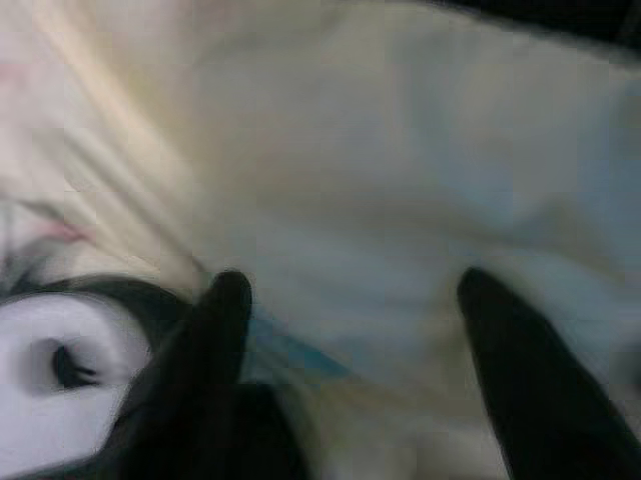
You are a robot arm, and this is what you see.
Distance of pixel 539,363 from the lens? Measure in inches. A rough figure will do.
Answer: 3 inches
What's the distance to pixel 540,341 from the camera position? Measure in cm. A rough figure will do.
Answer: 8 centimeters
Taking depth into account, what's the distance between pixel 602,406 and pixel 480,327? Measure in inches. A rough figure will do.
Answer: 1 inch
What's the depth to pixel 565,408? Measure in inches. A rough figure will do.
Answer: 3 inches
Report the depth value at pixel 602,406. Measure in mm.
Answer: 65 millimeters
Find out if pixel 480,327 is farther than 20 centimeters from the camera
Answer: No
